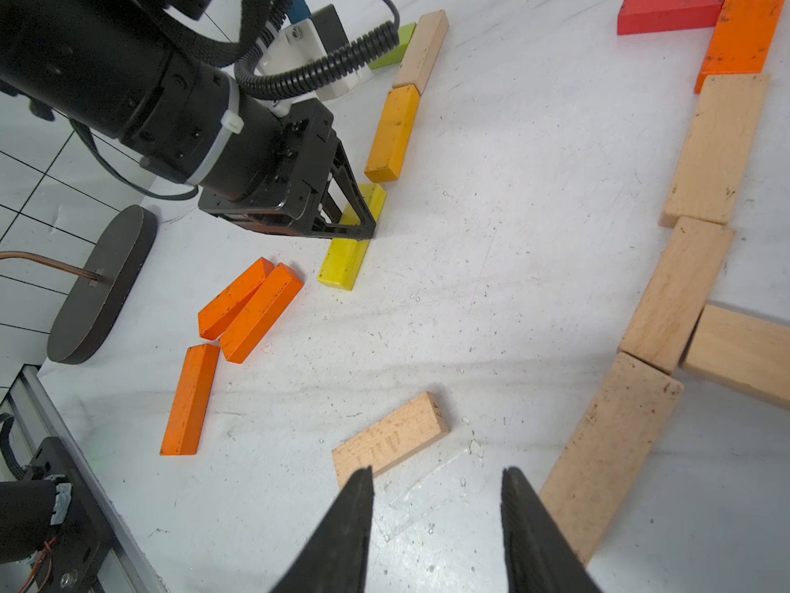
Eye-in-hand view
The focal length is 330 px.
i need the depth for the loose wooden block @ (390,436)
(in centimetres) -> 20.1 centimetres.
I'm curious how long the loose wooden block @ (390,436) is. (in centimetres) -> 7.7 centimetres.
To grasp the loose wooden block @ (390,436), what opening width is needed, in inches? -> 1.0 inches.
